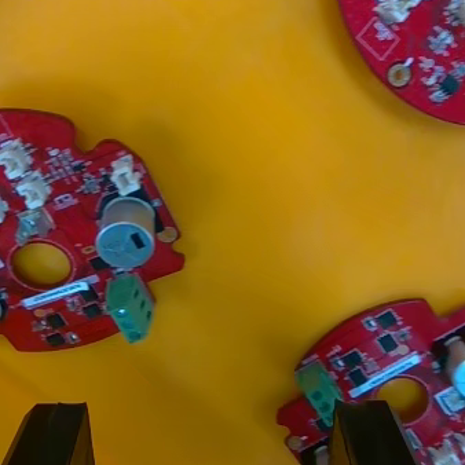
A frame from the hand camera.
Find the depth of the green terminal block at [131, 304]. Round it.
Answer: 17 cm
